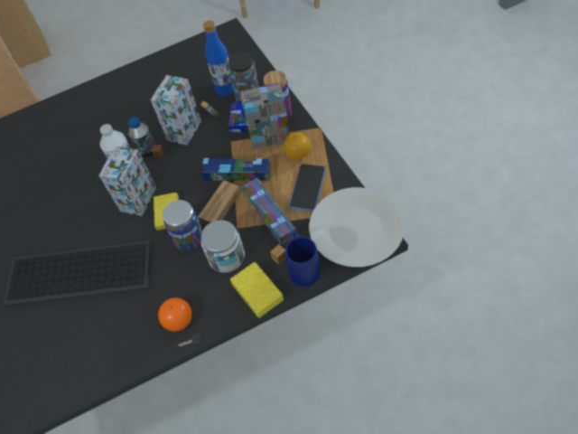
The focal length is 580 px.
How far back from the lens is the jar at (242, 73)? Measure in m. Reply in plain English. 1.55 meters.
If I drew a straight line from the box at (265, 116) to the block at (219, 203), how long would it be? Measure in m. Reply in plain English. Roughly 0.25 meters.
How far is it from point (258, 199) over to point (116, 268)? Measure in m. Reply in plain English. About 0.38 meters.
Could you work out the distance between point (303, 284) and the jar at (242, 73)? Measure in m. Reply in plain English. It comes to 0.61 meters.
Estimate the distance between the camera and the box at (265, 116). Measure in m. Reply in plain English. Maybe 1.47 meters.
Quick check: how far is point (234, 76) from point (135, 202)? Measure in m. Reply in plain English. It's about 0.44 meters.
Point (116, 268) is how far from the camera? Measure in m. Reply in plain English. Around 1.38 meters.
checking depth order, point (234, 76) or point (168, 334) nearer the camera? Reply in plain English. Point (168, 334) is nearer.
